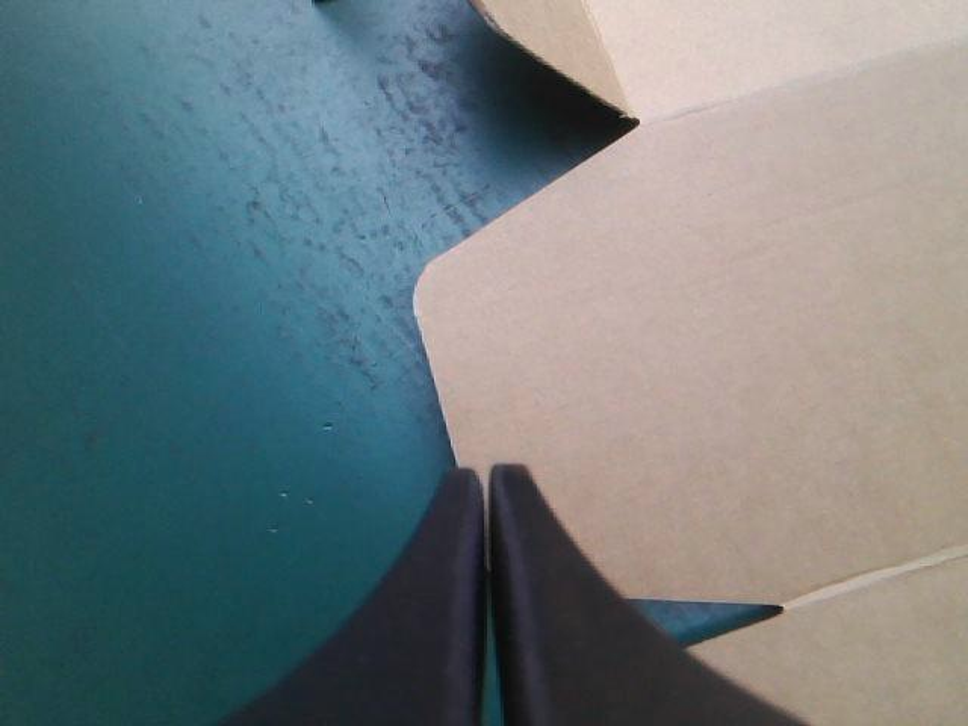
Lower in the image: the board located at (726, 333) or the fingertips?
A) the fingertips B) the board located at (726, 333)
A)
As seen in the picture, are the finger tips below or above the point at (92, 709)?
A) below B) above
B)
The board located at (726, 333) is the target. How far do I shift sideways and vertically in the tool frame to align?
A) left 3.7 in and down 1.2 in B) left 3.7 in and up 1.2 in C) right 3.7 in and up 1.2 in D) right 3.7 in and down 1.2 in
D)
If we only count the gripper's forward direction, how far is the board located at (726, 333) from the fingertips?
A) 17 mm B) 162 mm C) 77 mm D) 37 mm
B)
